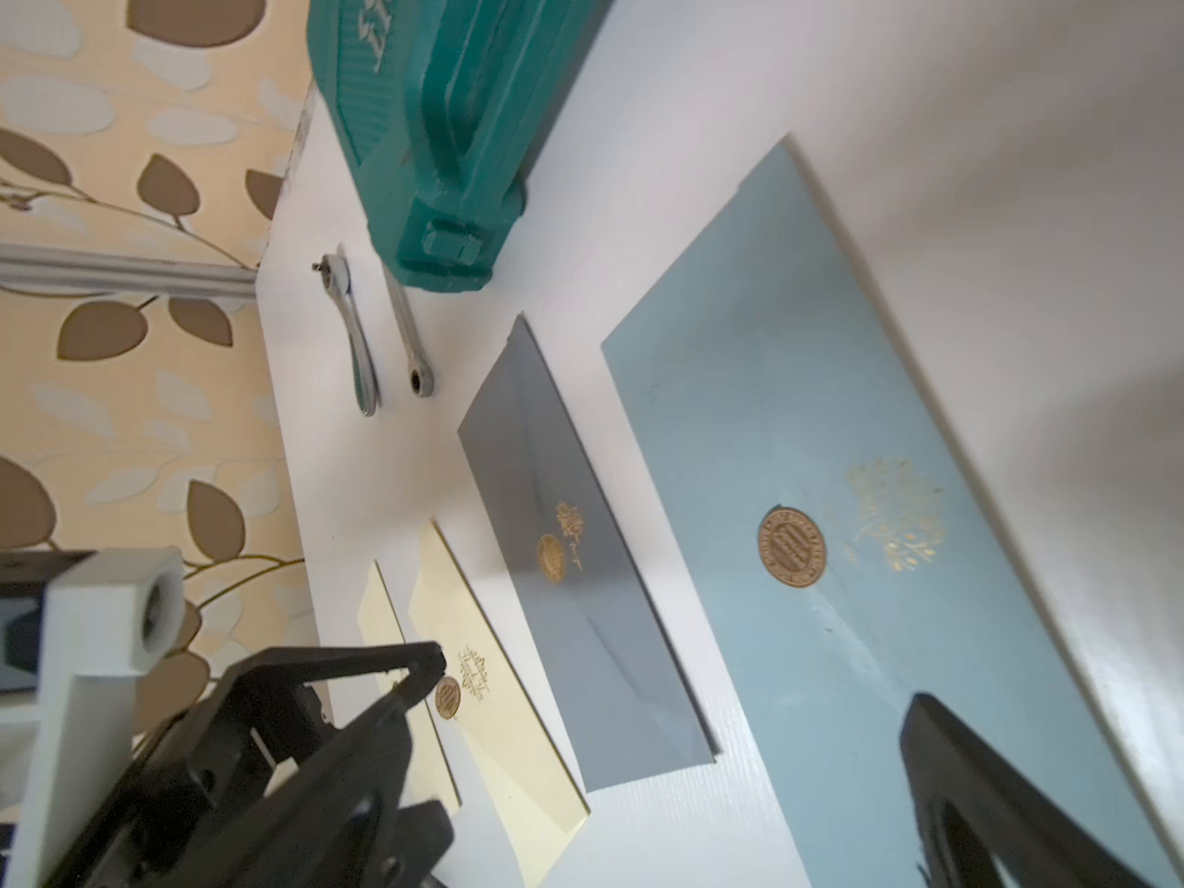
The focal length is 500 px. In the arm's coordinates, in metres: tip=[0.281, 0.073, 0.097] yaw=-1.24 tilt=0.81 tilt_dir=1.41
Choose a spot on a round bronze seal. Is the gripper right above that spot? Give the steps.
Round bronze seal: pixel (789, 536)
Spot straight below the gripper: (847, 584)
Gap right in the picture: about -0.020 m
Gap up in the picture: about 0.011 m
Picture right, in the arm's axes = (cos(yaw), sin(yaw)) = (cos(-1.24), sin(-1.24)) = (0.325, -0.946)
Picture up, in the arm's axes = (-sin(yaw), cos(yaw)) = (0.946, 0.325)
Move = gap right * picture right + gap up * picture up = -0.020 * (0.325, -0.946) + 0.011 * (0.946, 0.325) = (0.004, 0.022) m
Goal = tip + move = (0.281, 0.073) + (0.004, 0.022) = (0.285, 0.095) m
Length of the move = sqrt(0.004^2 + 0.022^2) = 0.022 m
Lined up (within 0.02 m)? 0.022 >= 0.02, so no
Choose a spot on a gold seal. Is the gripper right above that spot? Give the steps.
Gold seal: pixel (549, 549)
Spot straight below the gripper: (847, 584)
Gap right in the picture: about -0.164 m
Gap up in the picture: about -0.026 m (as if seen from straight overhead; perspective puts the point's pixel above the landing spot)
Picture right, in the arm's axes = (cos(yaw), sin(yaw)) = (cos(-1.24), sin(-1.24)) = (0.325, -0.946)
Picture up, in the arm's axes = (-sin(yaw), cos(yaw)) = (0.946, 0.325)
Move = gap right * picture right + gap up * picture up = -0.164 * (0.325, -0.946) + (-0.026) * (0.946, 0.325) = (-0.078, 0.147) m
Goal = tip + move = (0.281, 0.073) + (-0.078, 0.147) = (0.203, 0.220) m
Length of the move = sqrt((-0.078)^2 + 0.147^2) = 0.166 m
Lined up (within 0.02 m)? 0.166 >= 0.02, so no
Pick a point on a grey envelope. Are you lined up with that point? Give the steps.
Grey envelope: pixel (629, 715)
Spot straight below the gripper: (847, 584)
Gap right in the picture: about -0.103 m
Gap up in the picture: about -0.090 m
Picture right, in the arm's axes = (cos(yaw), sin(yaw)) = (cos(-1.24), sin(-1.24)) = (0.325, -0.946)
Picture up, in the arm's axes = (-sin(yaw), cos(yaw)) = (0.946, 0.325)
Move = gap right * picture right + gap up * picture up = -0.103 * (0.325, -0.946) + (-0.090) * (0.946, 0.325) = (-0.119, 0.068) m
Goal = tip + move = (0.281, 0.073) + (-0.119, 0.068) = (0.162, 0.141) m
Length of the move = sqrt((-0.119)^2 + 0.068^2) = 0.137 m
Lined up (within 0.02 m)? 0.137 >= 0.02, so no
